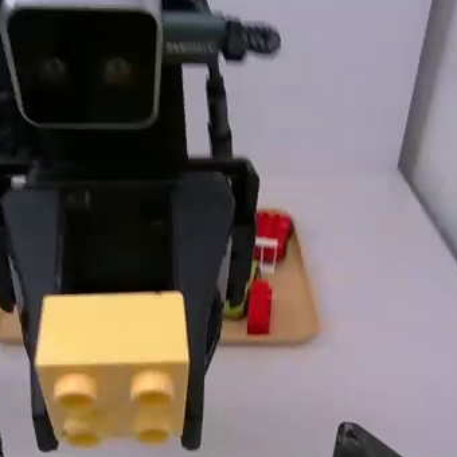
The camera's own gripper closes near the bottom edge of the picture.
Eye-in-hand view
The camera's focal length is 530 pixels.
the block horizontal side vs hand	left
